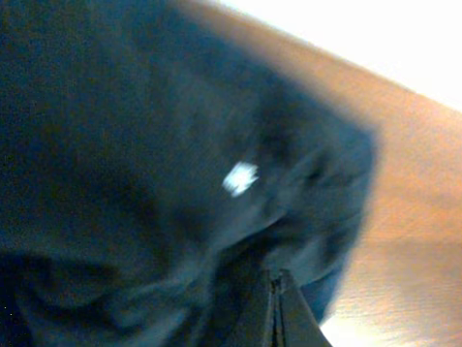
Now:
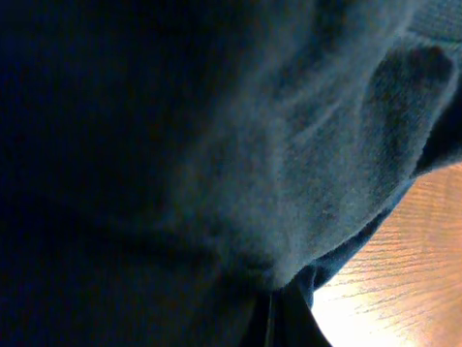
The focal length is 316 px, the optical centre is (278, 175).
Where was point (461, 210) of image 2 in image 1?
[434, 269]
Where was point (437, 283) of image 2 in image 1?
[434, 331]
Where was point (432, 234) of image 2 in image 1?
[408, 290]
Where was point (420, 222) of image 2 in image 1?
[391, 282]
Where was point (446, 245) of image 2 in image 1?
[430, 298]
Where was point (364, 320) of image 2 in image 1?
out of view
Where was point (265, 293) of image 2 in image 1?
on the gripper
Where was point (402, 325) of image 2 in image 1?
out of view
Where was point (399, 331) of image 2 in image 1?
out of view
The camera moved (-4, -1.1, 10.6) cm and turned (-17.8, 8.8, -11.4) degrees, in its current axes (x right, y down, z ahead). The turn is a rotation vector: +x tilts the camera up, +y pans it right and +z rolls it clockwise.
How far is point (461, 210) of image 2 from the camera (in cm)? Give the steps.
Same point in image 1: (434, 269)
Lens distortion: small
Corrected for the turn = (434, 269) rotated by (17.8, -8.8, 11.4) degrees = (361, 187)
Shift in x = 361 - 461 = -100 px
Pixels from centre = 361 - 278 = 83 px
Depth = (focal length * move right - pixels from centre * move ahead) / shift = (316 * (-4) - 83 * 10.6) / (-100) = (-1264 - 879.8) / (-100) = -2143.8 / (-100) = 21.4 cm
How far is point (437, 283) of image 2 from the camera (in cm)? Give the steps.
Same point in image 1: (434, 331)
Lens distortion: small
Corrected for the turn = (434, 331) rotated by (17.8, -8.8, 11.4) degrees = (346, 236)
Shift in x = 346 - 437 = -91 px
Pixels from centre = 346 - 278 = 68 px
Depth = (focal length * move right - pixels from centre * move ahead) / shift = (316 * (-4) - 68 * 10.6) / (-91) = (-1264 - 720.8) / (-91) = -1984.8 / (-91) = 21.8 cm
